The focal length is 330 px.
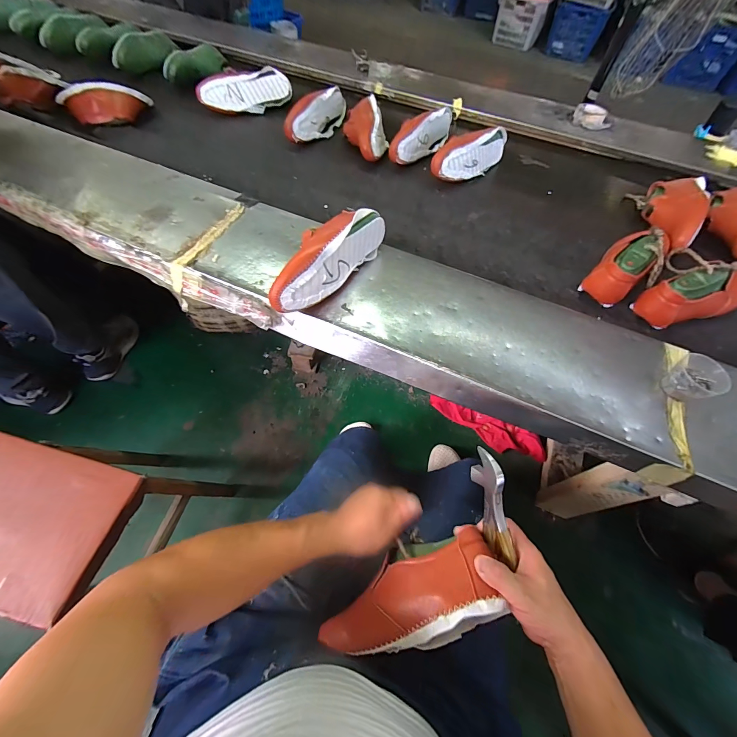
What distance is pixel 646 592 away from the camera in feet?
3.157

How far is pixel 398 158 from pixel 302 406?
83.5 centimetres

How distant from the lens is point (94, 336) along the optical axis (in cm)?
115.9

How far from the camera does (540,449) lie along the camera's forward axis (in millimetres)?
1101

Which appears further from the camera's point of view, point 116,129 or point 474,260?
point 116,129

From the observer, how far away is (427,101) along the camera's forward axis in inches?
41.59

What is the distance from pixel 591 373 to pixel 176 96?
4.520 feet

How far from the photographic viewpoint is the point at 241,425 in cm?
116.0

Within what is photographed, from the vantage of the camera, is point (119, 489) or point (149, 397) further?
point (149, 397)

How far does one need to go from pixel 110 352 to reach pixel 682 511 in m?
1.983

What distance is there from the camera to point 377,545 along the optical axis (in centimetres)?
41.0

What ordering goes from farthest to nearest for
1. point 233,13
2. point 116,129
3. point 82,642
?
1. point 233,13
2. point 116,129
3. point 82,642

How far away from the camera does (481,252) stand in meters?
0.707

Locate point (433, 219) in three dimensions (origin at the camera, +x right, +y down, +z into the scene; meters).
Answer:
(0.149, -0.340, 0.759)

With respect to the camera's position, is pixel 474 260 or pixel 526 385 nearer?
pixel 526 385

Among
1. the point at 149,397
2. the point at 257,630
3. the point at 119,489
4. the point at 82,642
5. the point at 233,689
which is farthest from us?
the point at 149,397

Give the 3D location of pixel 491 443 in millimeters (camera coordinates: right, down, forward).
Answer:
(434, 265, 1169)

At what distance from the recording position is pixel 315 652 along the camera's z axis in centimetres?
40.5

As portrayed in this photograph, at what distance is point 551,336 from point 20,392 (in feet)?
4.916

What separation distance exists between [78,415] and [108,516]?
0.858 meters

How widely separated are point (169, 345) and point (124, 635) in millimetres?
1241

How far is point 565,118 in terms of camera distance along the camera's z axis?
3.298 ft

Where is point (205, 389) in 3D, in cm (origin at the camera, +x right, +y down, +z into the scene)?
(-59.2, 7.5, 120.4)
